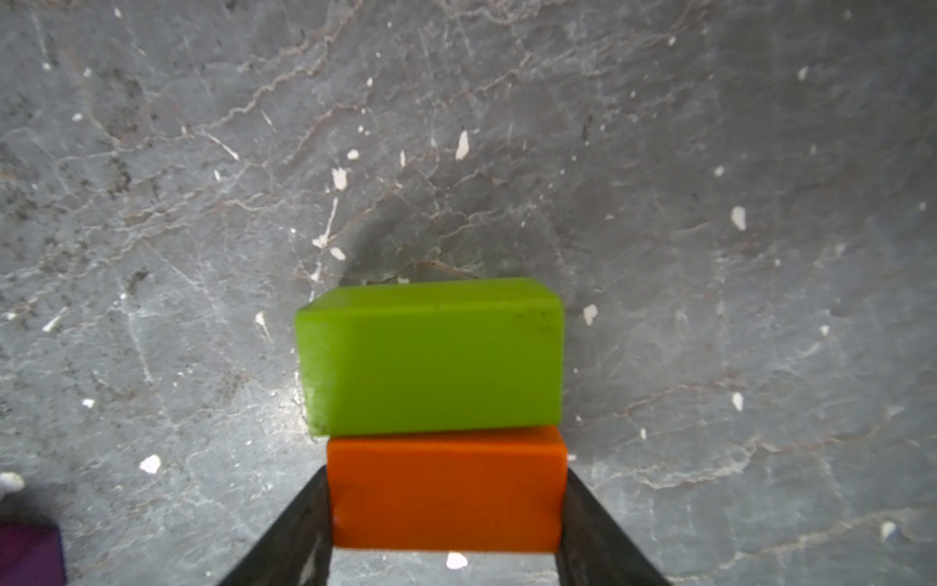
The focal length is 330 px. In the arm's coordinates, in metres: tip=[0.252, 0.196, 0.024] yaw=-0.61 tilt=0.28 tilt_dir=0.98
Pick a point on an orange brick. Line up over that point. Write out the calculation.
Orange brick: pixel (466, 491)
Spot straight below the gripper: (453, 480)
Gap right in the picture ≈ 0.003 m
Gap up in the picture ≈ 0.008 m, after correcting for the viewing angle (in raw pixels, the point is below the landing spot)
Picture right, in the arm's axes = (cos(yaw), sin(yaw)) = (cos(-0.61), sin(-0.61)) = (0.820, -0.573)
Picture up, in the arm's axes = (-sin(yaw), cos(yaw)) = (0.573, 0.820)
Move = gap right × picture right + gap up × picture up = 0.003 × (0.820, -0.573) + 0.008 × (0.573, 0.820) = (0.007, 0.005) m
Target = tip + move = (0.252, 0.196) + (0.007, 0.005) = (0.259, 0.201) m
Length of the move = √(0.007² + 0.005²) = 0.009 m
Lined up before the move (within 0.02 m)? 0.009 < 0.02, so yes
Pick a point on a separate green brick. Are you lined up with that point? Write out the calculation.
Separate green brick: pixel (421, 357)
Spot straight below the gripper: (453, 480)
Gap right in the picture ≈ -0.009 m
Gap up in the picture ≈ 0.040 m
Picture right, in the arm's axes = (cos(yaw), sin(yaw)) = (cos(-0.61), sin(-0.61)) = (0.820, -0.573)
Picture up, in the arm's axes = (-sin(yaw), cos(yaw)) = (0.573, 0.820)
Move = gap right × picture right + gap up × picture up = -0.009 × (0.820, -0.573) + 0.040 × (0.573, 0.820) = (0.016, 0.038) m
Target = tip + move = (0.252, 0.196) + (0.016, 0.038) = (0.268, 0.234) m
Length of the move = √(0.016² + 0.038²) = 0.041 m
Lined up (within 0.02 m)? 0.041 ≥ 0.02, so no
